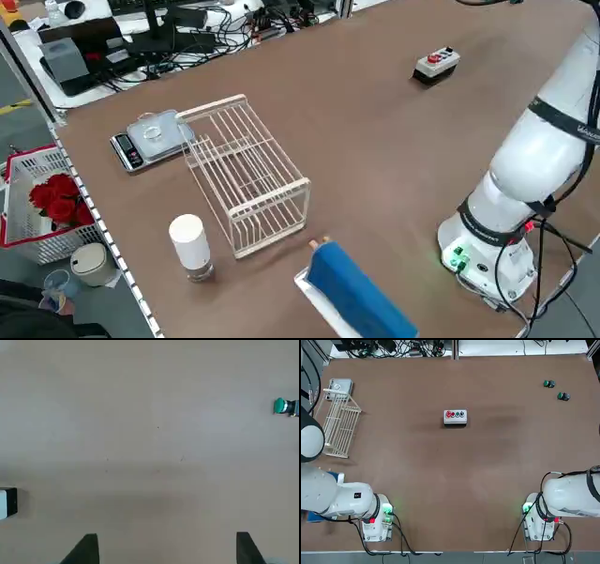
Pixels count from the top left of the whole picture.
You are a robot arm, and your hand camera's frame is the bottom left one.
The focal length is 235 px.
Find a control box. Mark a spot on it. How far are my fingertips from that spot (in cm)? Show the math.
Where the fingertips would meet: at (169, 534), depth ≈ 15.6 cm
Control box: at (0, 504), depth ≈ 57.0 cm
Forward = object depth − fingertip depth = 57.0 − 15.6 = 41.4 cm
Right of the fingertips ≈ -43.6 cm
Down from the fingertips ≈ 7.4 cm
Total distance = √(forward² + right² + down²) = √(41.4² + (-43.6)² + 7.4²) = 60.6 cm
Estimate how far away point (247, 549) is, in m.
0.11
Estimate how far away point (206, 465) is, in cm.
58.7
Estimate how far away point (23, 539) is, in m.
0.63
